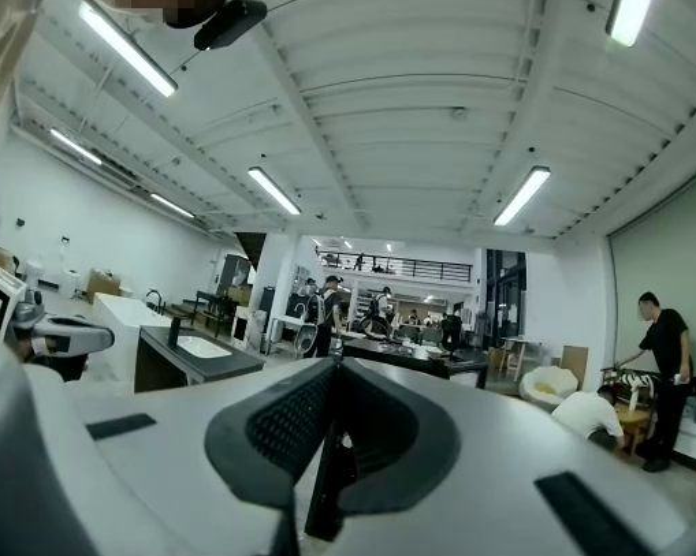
Guess how far the point at [337, 217] is from the lens. (Unit: meters)
=> The point at [337, 217] is at a depth of 3.72 m.
Check whether the sink counter near [188, 354] lies at a greater depth than the point at [447, 219]. Reply YES or NO.
=> NO
Is the point at [204, 144] nearer than 5 m to the camera or not? Reply YES or NO.
=> YES
